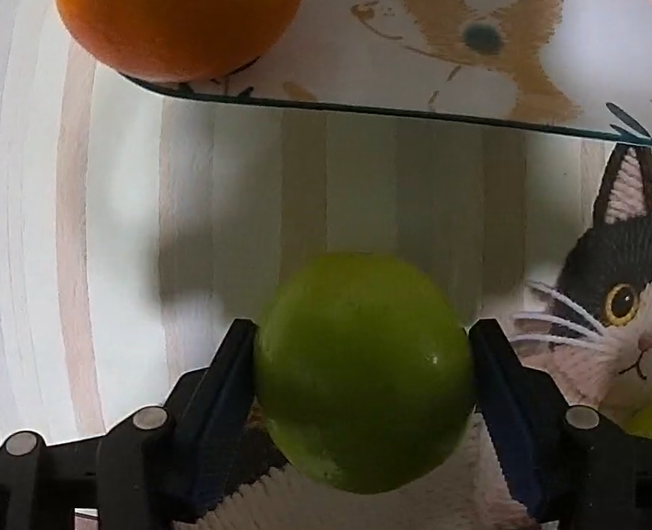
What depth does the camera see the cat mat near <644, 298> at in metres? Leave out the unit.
0.145
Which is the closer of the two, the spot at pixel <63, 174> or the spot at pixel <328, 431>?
spot at pixel <328, 431>
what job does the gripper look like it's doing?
It looks like it's picking up or placing round fruit, maybe moving it to or from the tray.
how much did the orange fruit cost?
Can't tell its price from the photo.
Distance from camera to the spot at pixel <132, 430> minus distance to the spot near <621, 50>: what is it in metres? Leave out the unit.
-0.050
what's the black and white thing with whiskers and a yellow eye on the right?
a cat picture
